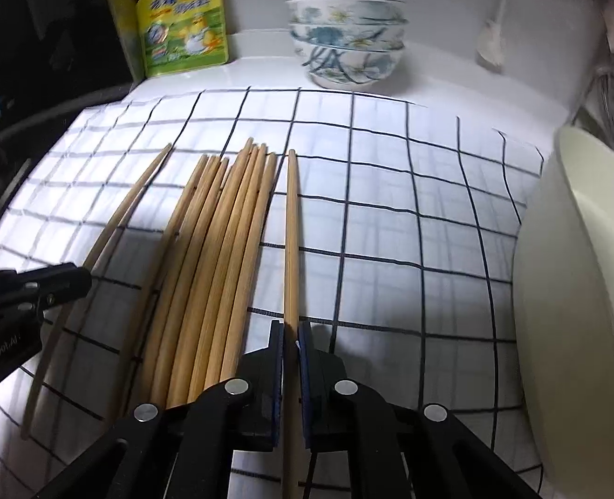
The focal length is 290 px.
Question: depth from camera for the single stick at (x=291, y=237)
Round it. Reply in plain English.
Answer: Its depth is about 16 cm.

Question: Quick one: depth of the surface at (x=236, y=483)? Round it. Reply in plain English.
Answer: Close to 9 cm.

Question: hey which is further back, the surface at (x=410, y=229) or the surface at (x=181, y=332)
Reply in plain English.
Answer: The surface at (x=410, y=229) sits farther back.

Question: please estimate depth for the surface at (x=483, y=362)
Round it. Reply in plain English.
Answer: 12 cm from the camera.

